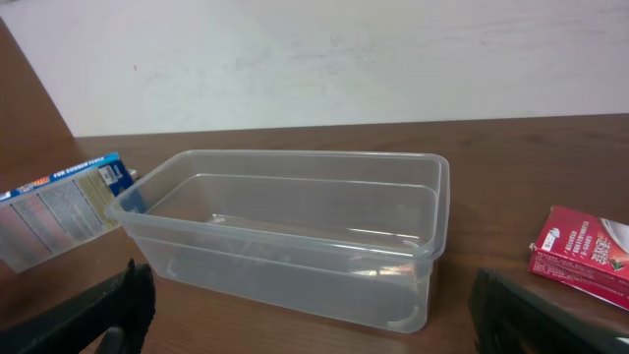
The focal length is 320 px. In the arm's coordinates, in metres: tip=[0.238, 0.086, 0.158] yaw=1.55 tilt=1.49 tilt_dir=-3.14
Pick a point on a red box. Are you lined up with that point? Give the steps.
Red box: at (580, 257)
Spot straight below the gripper: below the image
Offset right in the image ~ 0.181 m
Offset up in the image ~ 0.121 m
Image right, in the arm's axes = (cos(yaw), sin(yaw)) = (cos(1.55), sin(1.55)) = (0.021, 1.000)
Image up, in the arm's axes = (-sin(yaw), cos(yaw)) = (-1.000, 0.021)
Move = offset right * image right + offset up * image up = 0.181 * (0.021, 1.000) + 0.121 * (-1.000, 0.021) = (-0.117, 0.184) m
Target = tip + move = (0.238, 0.086) + (-0.117, 0.184) = (0.121, 0.270) m
Length of the move = sqrt((-0.117)**2 + 0.184**2) = 0.218 m
Lined up (within 0.02 m)? 0.218 >= 0.02, so no
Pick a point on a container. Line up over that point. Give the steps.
Container: at (252, 206)
Spot straight below the gripper: below the image
Offset right in the image ~ -0.111 m
Offset up in the image ~ 0.266 m
Image right, in the arm's axes = (cos(yaw), sin(yaw)) = (cos(1.55), sin(1.55)) = (0.021, 1.000)
Image up, in the arm's axes = (-sin(yaw), cos(yaw)) = (-1.000, 0.021)
Move = offset right * image right + offset up * image up = -0.111 * (0.021, 1.000) + 0.266 * (-1.000, 0.021) = (-0.268, -0.105) m
Target = tip + move = (0.238, 0.086) + (-0.268, -0.105) = (-0.030, -0.019) m
Length of the move = sqrt((-0.268)**2 + (-0.105)**2) = 0.288 m
Lined up to begin with (within 0.02 m)? 0.288 >= 0.02, so no
